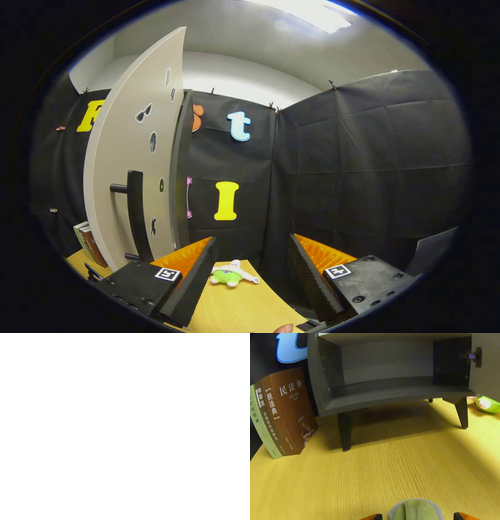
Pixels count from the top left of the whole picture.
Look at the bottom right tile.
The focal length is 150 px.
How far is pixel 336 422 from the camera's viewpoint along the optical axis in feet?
1.783

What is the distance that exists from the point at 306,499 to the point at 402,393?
32.3 centimetres

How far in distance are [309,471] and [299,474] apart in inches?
1.39

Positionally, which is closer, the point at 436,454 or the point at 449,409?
the point at 436,454

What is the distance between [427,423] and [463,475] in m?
0.221

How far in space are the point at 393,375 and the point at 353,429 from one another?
29.5cm

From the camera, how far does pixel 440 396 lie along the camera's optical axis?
0.291m

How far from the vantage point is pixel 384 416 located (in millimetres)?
499

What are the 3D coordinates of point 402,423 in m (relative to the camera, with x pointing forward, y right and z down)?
(0.434, 0.082, -0.011)

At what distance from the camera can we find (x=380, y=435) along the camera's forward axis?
393 mm

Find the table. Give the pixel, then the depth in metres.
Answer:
(316, 488), 0.264 metres

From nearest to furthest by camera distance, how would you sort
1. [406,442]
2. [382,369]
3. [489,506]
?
1. [489,506]
2. [406,442]
3. [382,369]

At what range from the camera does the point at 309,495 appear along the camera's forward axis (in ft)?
0.819

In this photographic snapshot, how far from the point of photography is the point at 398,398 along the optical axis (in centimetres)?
29.2

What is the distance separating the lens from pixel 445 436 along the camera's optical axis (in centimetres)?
33.7

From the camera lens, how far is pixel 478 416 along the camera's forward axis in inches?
15.82

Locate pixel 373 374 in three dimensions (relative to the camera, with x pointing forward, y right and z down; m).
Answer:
(0.550, -0.017, -0.235)

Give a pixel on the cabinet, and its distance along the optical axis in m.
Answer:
(390, 360), 0.525 m

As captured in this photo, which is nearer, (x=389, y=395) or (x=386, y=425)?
(x=389, y=395)
